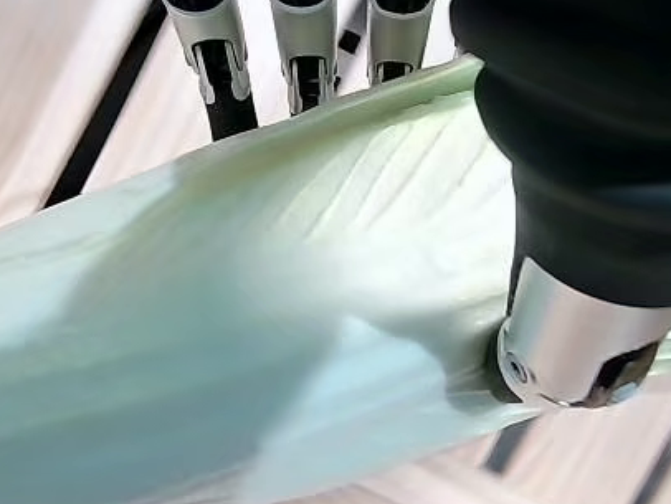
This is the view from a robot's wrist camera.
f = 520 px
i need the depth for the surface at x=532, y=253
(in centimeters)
~7.2 cm
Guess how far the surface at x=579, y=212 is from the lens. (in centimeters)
~6.0 cm
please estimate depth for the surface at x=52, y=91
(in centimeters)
~22.2 cm
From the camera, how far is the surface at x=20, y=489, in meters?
~0.109 m
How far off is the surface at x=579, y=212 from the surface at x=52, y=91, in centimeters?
~22.8 cm
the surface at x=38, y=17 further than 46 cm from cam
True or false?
False
